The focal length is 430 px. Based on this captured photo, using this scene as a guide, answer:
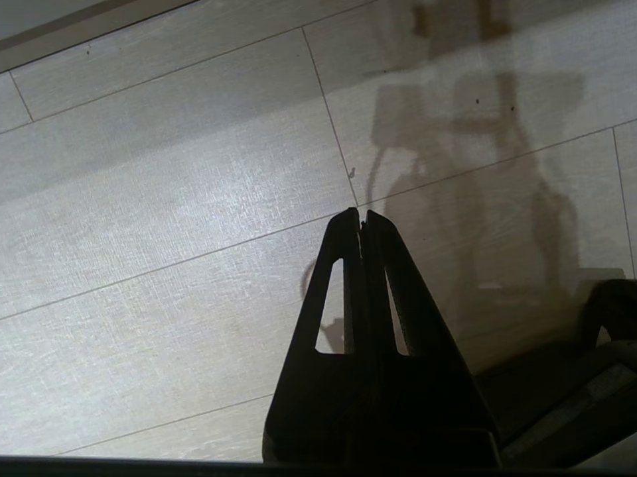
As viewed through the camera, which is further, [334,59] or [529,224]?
[529,224]

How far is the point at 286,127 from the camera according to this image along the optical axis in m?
0.457

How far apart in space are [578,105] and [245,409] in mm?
518

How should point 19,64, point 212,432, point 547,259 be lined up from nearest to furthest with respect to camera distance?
point 19,64
point 547,259
point 212,432

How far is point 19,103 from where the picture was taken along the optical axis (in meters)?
0.454

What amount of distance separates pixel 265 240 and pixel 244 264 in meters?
0.037

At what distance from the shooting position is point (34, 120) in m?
0.458

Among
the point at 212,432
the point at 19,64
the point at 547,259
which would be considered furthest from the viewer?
the point at 212,432

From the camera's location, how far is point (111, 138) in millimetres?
462

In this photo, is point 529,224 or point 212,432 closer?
point 529,224

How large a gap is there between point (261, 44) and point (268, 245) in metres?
0.211

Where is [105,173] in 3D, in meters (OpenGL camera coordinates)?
(-0.232, 0.071, -0.471)

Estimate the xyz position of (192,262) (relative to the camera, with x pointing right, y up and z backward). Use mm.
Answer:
(-143, -26, -495)

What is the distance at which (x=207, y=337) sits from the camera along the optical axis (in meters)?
0.518

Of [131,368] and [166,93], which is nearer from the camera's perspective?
[166,93]

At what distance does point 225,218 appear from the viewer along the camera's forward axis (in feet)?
1.582

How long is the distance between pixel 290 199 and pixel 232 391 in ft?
0.828

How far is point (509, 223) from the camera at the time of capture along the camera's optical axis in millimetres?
481

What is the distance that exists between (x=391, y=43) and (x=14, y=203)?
17.44 inches

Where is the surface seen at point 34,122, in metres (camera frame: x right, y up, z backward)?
(-0.301, 0.123, -0.458)

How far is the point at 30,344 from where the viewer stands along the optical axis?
1.715 ft

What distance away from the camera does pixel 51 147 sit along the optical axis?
46.5 cm

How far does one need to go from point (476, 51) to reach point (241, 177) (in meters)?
0.276
